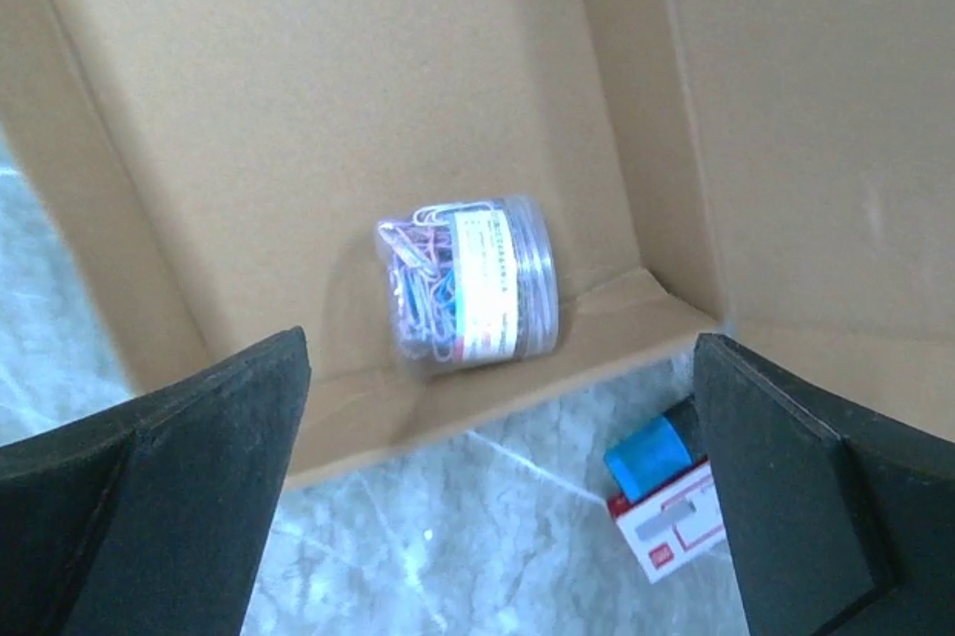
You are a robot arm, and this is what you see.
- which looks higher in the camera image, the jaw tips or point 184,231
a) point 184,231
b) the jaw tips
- a
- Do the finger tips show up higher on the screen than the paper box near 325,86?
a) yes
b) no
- b
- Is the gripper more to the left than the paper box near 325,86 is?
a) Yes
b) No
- b
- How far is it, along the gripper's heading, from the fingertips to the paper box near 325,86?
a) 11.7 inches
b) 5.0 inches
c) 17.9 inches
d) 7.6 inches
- b
